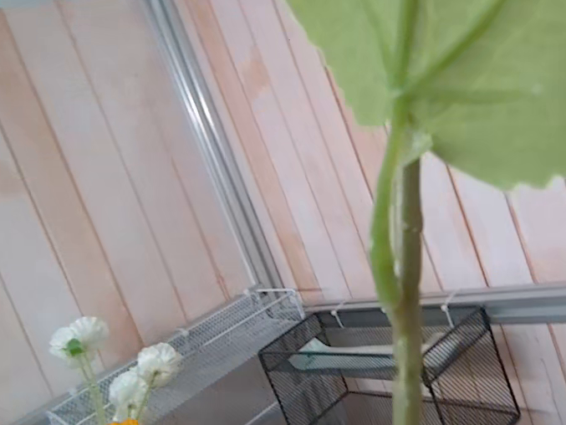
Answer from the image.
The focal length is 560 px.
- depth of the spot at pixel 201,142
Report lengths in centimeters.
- 97.7 cm
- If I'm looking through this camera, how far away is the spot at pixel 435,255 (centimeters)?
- 69.3 cm
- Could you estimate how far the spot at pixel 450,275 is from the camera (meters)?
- 0.683 m
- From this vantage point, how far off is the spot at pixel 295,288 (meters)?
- 0.963 m
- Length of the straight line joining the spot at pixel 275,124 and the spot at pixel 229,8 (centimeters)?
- 17.4 cm
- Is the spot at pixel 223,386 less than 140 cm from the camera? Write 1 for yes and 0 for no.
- 1
